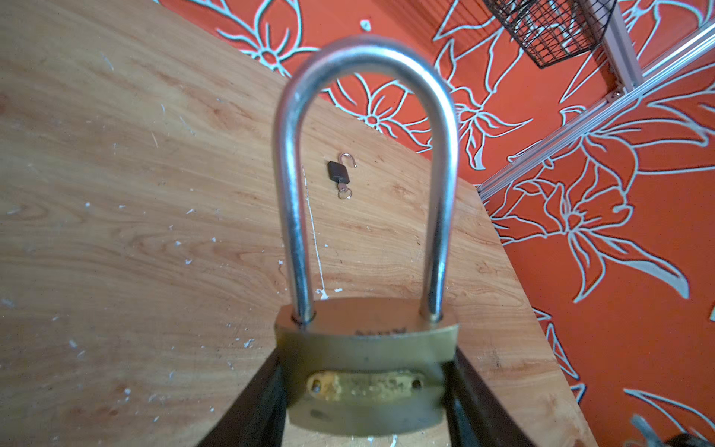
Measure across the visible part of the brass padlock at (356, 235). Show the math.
Real span ≈ 4.5 cm
Edge pixels: (283, 235), (449, 235)
Span in pixels = 449 - 283 = 166 px
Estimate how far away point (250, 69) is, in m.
0.393
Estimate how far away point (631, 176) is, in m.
0.555
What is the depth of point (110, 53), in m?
0.262
